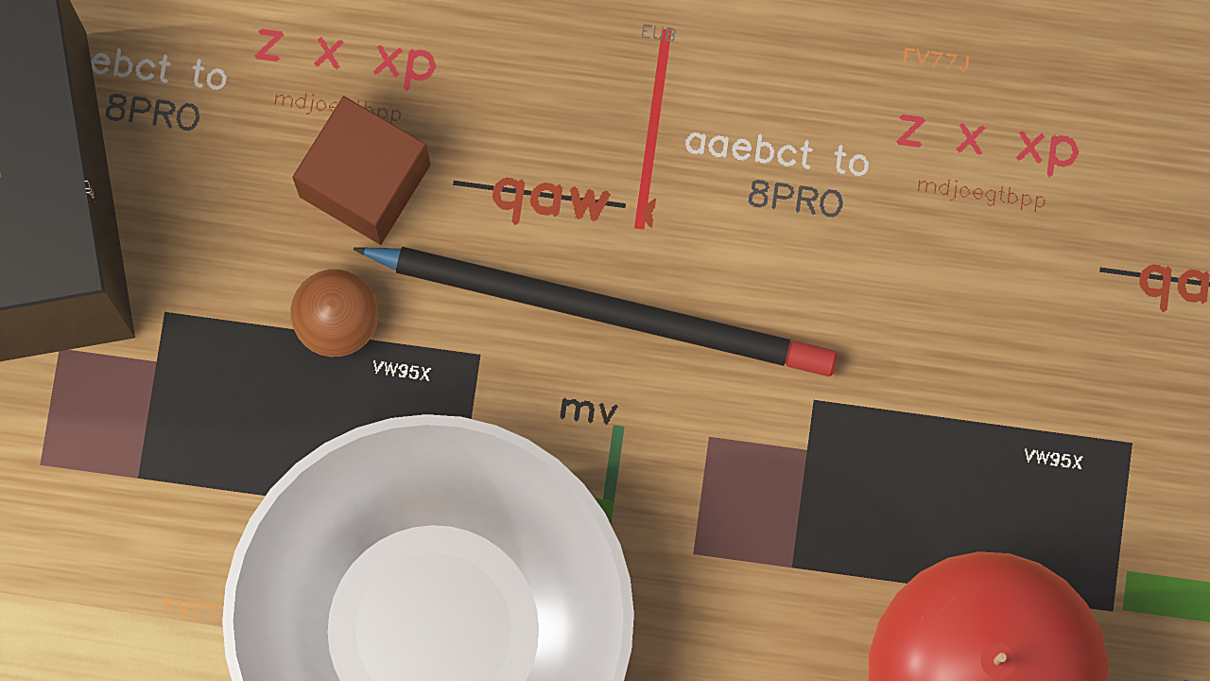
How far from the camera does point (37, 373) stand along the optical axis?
1.181 meters

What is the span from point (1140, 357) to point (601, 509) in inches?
6.82

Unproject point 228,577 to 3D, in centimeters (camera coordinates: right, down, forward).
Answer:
(-10.8, 6.8, 113.2)

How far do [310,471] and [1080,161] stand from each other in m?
0.252

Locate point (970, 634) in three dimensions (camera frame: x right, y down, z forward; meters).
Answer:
(0.102, 0.082, 1.105)

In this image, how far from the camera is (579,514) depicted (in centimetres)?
114.3

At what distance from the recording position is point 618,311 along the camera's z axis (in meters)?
1.176

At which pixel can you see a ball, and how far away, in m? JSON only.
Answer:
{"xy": [334, 312], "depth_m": 1.158}

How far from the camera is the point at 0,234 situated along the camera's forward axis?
3.656ft

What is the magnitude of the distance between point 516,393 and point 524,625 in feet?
0.230

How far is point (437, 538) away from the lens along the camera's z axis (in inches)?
45.98

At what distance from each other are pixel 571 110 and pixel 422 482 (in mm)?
124

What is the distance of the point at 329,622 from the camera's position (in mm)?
1163

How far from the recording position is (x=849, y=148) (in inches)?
46.99

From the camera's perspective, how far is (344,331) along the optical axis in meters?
1.160
